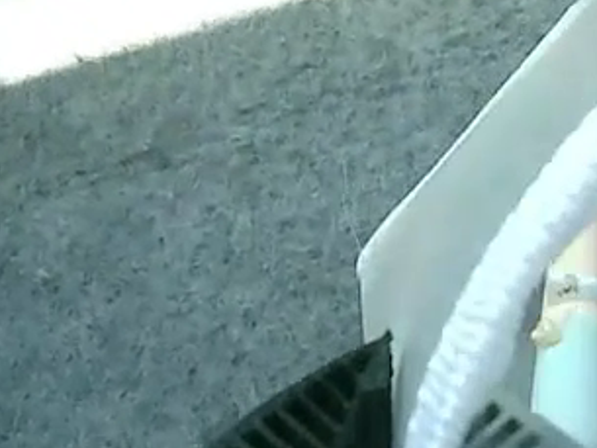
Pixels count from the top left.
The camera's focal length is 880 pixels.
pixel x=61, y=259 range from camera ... 13.5 in
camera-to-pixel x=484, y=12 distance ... 11.5 in
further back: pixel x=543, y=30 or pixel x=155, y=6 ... pixel x=155, y=6
